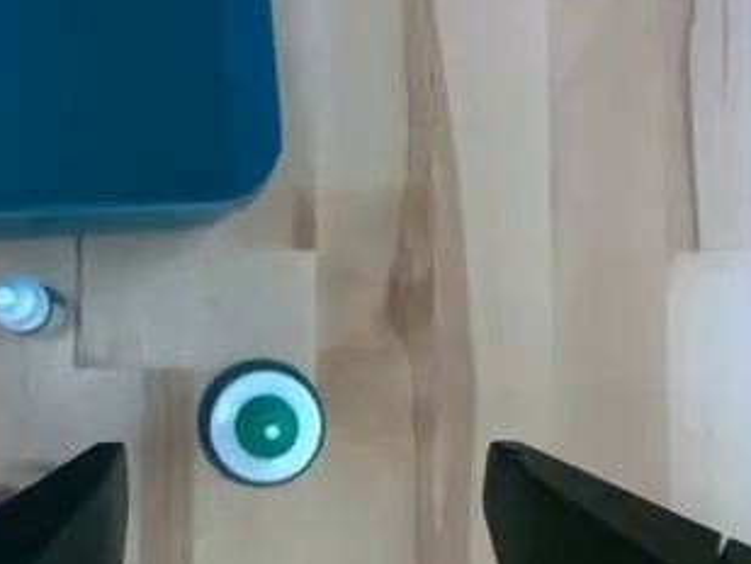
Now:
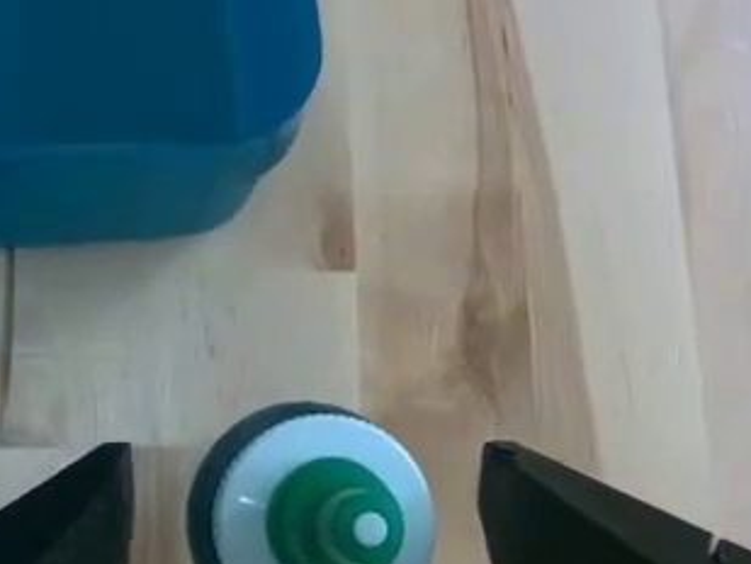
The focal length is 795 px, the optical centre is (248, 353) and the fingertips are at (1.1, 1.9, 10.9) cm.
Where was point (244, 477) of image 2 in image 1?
[228, 401]
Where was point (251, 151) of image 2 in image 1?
[238, 202]
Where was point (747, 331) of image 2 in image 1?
[589, 297]
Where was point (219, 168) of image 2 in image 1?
[217, 209]
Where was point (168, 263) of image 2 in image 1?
[187, 245]
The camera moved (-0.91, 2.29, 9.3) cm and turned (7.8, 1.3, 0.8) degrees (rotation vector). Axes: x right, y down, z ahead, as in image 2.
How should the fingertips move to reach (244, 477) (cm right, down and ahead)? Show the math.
Match in image 1: (228, 401)
Lens distortion: small
With the camera's turn undone = (228, 401) rotated by (-7.8, -1.3, -0.8) degrees = (211, 512)
Shift in y = 512 − 477 = 35 px
Pixels from centre = 512 − 353 = 159 px
Depth = (focal length × move down − pixels from centre × move ahead) ÷ shift = (795 × 2.29 − 159 × 9.3) ÷ 35 = (1820.55 − 1478.7) ÷ 35 = 341.85 ÷ 35 = 9.8 cm
Right of the camera = (x − centre x) × depth ÷ focal length = (244 − 248) × 9.8 ÷ 795 = 0.0 cm
Down from the camera = (y − centre y) × depth ÷ focal length = (477 − 353) × 9.8 ÷ 795 = 1.5 cm
From the fingertips = (right, down, depth) − fingertips = (0.0, 1.5, 9.8) − (1.1, 1.9, 10.9) = (-1.1, -0.4, -1.1) cm
Between the fingers? yes
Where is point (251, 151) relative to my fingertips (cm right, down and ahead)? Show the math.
Match in image 1: (238, 202)
Lens distortion: small
With the camera's turn undone = (238, 202) rotated by (-7.8, -1.3, -0.8) degrees = (219, 312)
Shift in y = 312 − 151 = 161 px
Pixels from centre = 312 − 353 = -41 px
Depth = (focal length × move down − pixels from centre × move ahead) ÷ shift = (795 × 2.29 − (-41) × 9.3) ÷ 161 = (1820.55 − (-381.3)) ÷ 161 = 2201.85 ÷ 161 = 13.7 cm
Right of the camera = (x − centre x) × depth ÷ focal length = (251 − 248) × 13.7 ÷ 795 = 0.1 cm
Down from the camera = (y − centre y) × depth ÷ focal length = (151 − 353) × 13.7 ÷ 795 = -3.5 cm
From the fingertips = (right, down, depth) − fingertips = (0.1, -3.5, 13.7) − (1.1, 1.9, 10.9) = (-1.0, -5.4, 2.8) cm
Between the fingers? no
